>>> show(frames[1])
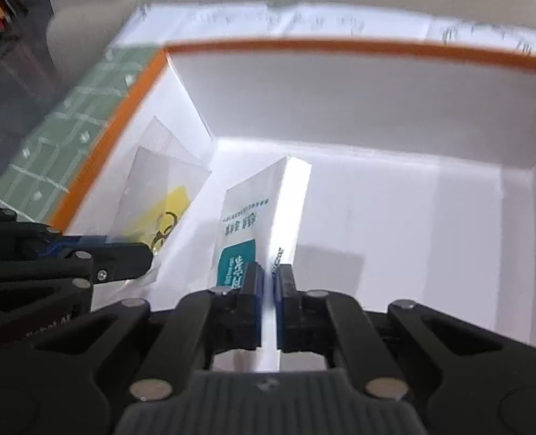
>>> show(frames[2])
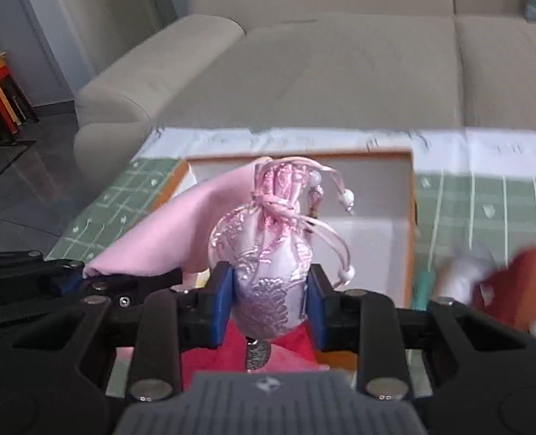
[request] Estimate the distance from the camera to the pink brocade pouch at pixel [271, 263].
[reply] Its depth is about 141 millimeters.
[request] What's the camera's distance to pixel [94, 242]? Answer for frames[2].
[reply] The depth is 621 millimeters.
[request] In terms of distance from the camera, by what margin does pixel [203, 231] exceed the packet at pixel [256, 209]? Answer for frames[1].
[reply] Around 149 millimeters, I think.
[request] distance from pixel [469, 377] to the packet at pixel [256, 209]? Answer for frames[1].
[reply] Roughly 118 millimeters in a straight line.
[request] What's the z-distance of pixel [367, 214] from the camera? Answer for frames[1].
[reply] Pixel [367, 214] sits about 289 millimeters away.
